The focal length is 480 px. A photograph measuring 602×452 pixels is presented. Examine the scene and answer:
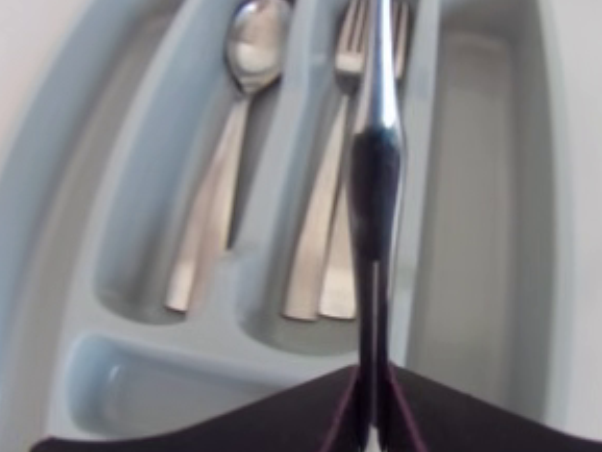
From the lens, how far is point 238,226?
237 millimetres

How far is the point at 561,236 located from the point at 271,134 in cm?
14.4

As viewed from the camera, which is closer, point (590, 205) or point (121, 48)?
point (590, 205)

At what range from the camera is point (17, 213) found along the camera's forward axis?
0.237m

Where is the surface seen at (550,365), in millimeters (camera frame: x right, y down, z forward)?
(88, 50, 147)

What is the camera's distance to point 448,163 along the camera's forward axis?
9.41 inches

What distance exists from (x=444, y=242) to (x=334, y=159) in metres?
0.070

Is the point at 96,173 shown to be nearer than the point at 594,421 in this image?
No

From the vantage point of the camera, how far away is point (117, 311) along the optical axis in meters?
0.190

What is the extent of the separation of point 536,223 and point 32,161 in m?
0.267

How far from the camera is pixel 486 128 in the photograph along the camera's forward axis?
0.242 metres

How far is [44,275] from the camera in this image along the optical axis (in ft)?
0.806

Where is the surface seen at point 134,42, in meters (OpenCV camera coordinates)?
(-0.124, -0.132, 0.312)

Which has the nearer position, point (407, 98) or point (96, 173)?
point (407, 98)

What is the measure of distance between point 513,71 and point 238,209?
6.84 inches

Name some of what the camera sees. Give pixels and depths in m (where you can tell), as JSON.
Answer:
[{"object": "fork", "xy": [325, 213], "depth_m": 0.232}, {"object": "organizer", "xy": [21, 275], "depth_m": 0.241}, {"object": "knife", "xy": [380, 109]}]

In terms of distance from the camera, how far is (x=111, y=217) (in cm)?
19.9

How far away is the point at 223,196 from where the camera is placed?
24.2cm
